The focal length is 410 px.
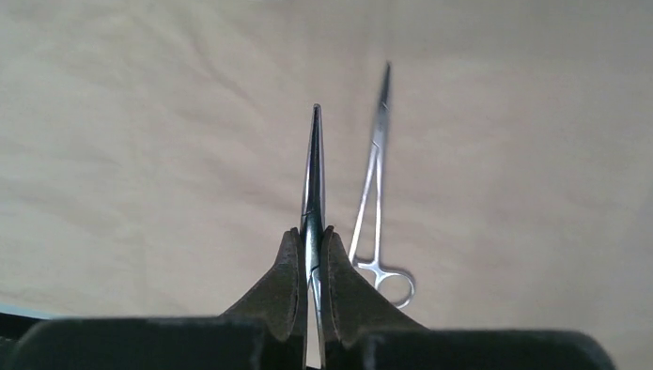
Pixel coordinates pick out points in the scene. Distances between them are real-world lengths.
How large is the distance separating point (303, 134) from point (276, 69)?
0.040 m

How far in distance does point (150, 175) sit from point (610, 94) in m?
0.272

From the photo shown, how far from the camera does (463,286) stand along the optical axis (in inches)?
10.60

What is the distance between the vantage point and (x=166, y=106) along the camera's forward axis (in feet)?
0.799

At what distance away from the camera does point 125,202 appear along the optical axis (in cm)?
27.1

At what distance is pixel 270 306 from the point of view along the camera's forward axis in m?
0.081

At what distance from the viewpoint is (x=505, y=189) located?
0.242 meters

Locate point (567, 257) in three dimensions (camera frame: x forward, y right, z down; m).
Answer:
(0.253, 0.151, 0.046)

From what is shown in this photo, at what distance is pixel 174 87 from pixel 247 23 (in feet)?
0.193

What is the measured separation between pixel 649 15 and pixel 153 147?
28.0cm

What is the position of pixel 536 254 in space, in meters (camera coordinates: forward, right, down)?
(0.255, 0.132, 0.044)

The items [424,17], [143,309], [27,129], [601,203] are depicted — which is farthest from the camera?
[143,309]

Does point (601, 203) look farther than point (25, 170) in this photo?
No

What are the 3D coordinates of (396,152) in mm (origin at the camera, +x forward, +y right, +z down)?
(240, 41, -19)

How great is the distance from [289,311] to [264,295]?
0.011m

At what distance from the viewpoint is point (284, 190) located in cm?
25.7

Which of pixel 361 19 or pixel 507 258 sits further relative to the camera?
pixel 507 258

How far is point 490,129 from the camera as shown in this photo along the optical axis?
0.755 ft

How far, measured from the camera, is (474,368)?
1.22 inches

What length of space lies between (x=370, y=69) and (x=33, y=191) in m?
0.244

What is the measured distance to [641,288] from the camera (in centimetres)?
25.6

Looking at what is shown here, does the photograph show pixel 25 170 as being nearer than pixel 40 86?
No

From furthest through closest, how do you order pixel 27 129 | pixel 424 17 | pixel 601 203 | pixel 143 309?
pixel 143 309, pixel 27 129, pixel 601 203, pixel 424 17
